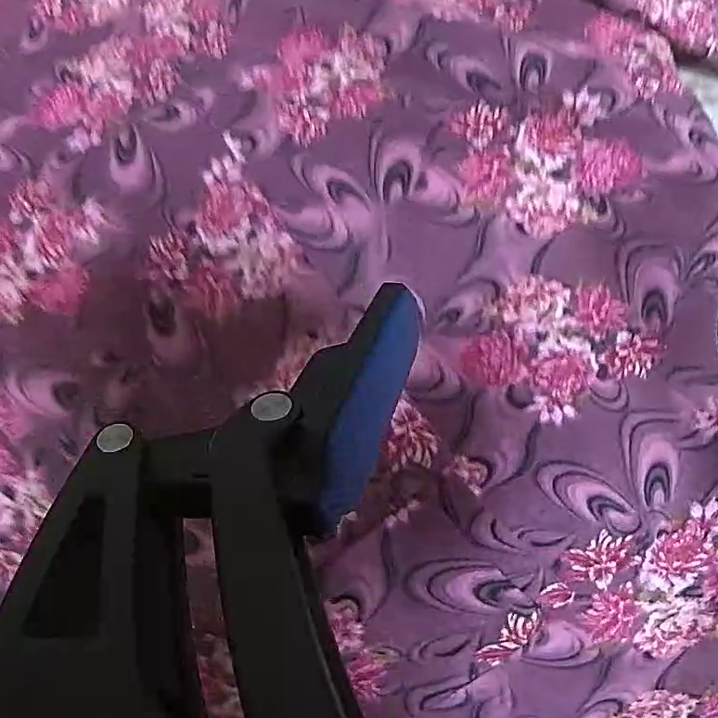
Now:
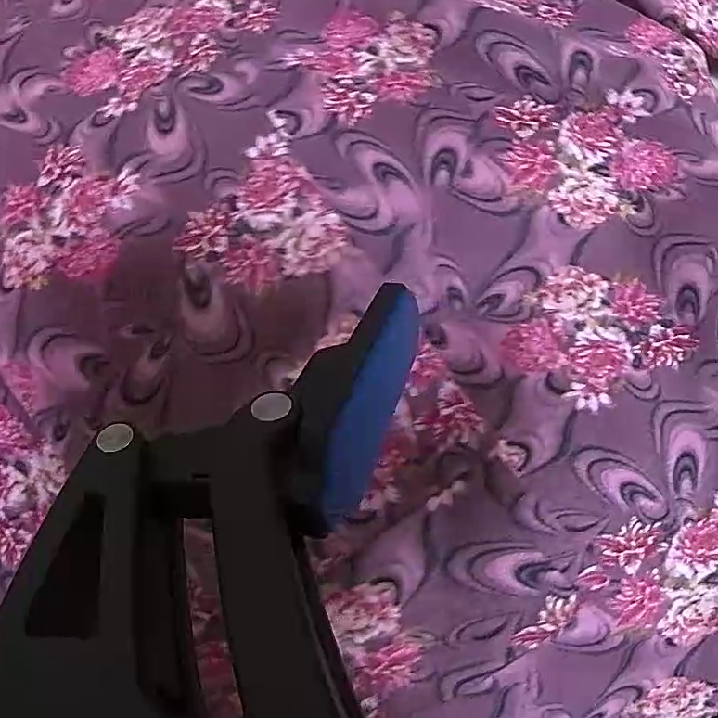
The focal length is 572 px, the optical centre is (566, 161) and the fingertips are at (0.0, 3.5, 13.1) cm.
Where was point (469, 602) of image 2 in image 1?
[430, 619]
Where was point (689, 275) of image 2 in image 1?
[655, 280]
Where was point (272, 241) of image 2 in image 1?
[229, 265]
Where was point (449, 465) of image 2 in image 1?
[405, 483]
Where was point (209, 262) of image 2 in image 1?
[171, 288]
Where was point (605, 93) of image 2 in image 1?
[560, 95]
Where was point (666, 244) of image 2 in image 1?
[630, 248]
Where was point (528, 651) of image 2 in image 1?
[492, 667]
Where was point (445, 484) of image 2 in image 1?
[401, 503]
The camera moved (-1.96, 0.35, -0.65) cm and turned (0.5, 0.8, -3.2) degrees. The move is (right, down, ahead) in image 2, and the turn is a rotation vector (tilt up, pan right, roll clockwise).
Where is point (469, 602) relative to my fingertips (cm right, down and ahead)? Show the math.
In image 1: (430, 619)
Lens distortion: too large to triangulate
Depth: about 12.3 cm
Right of the camera: about -2.7 cm
Down from the camera: about 12.3 cm
Offset = (right, down, depth) - fingertips = (-2.7, 12.3, 12.3) - (0.0, 3.5, 13.1) = (-2.7, 8.8, -0.8) cm
Is that point where the fingertips would close? no
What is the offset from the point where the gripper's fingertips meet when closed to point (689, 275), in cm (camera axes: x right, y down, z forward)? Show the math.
In image 1: (655, 280)
Lens distortion: small
Corrected for the turn = (655, 280) rotated by (-0.5, -0.8, 3.2) degrees = (640, 290)
Shift in x = 640 - 689 = -49 px
Pixels from centre = 640 - 566 = 74 px
Depth = (focal length * move right - pixels from centre * move ahead) / shift = (572 * (-1.96) - 74 * (-0.65)) / (-49) = (-1121.12 - (-48.1)) / (-49) = -1073.02 / (-49) = 21.9 cm
Right of the camera: about 4.8 cm
Down from the camera: about 4.5 cm
Offset = (right, down, depth) - fingertips = (4.8, 4.5, 21.9) - (0.0, 3.5, 13.1) = (4.8, 1.0, 8.8) cm
Is that point where the fingertips would close? no
